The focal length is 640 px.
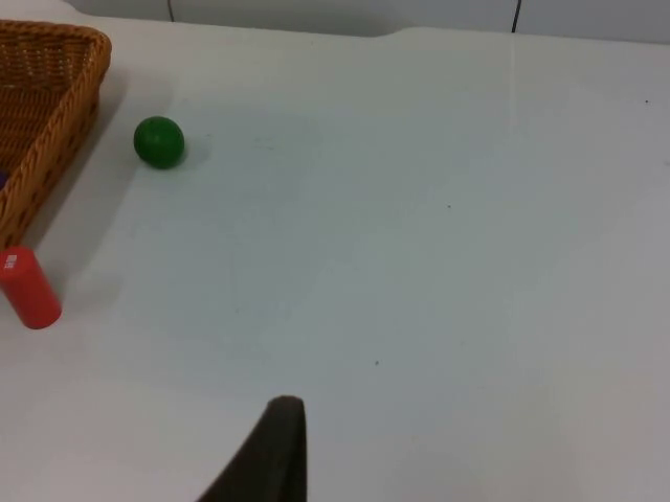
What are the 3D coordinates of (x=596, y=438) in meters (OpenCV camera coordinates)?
(0.167, 0.108, 0.411)

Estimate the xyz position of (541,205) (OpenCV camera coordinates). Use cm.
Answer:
(17.7, -5.5, 54.7)

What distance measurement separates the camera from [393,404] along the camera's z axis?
0.43 metres

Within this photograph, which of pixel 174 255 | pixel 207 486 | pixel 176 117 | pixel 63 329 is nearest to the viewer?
pixel 207 486

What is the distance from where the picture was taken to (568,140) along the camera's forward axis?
23.69 inches

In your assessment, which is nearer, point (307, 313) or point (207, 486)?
point (207, 486)

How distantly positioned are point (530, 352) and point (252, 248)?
0.23 meters

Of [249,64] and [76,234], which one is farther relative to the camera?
[249,64]

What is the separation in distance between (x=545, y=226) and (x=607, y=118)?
16.9 cm

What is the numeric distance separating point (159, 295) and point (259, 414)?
0.13 metres

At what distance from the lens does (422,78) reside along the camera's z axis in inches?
26.36

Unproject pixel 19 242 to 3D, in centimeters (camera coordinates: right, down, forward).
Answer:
(-25.1, -2.2, 51.4)

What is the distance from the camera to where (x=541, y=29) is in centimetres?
71.6

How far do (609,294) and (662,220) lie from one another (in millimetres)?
101

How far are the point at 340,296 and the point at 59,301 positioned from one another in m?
0.21

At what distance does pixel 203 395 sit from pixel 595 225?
34.2 cm

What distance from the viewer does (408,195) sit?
0.56m

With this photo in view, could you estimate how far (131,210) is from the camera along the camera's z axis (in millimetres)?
546

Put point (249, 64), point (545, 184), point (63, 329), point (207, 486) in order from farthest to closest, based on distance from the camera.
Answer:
point (249, 64) → point (545, 184) → point (63, 329) → point (207, 486)

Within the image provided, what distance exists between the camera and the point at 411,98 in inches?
25.46

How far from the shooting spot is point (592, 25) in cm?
70.4

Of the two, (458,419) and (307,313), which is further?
(307,313)

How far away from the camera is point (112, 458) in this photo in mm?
405
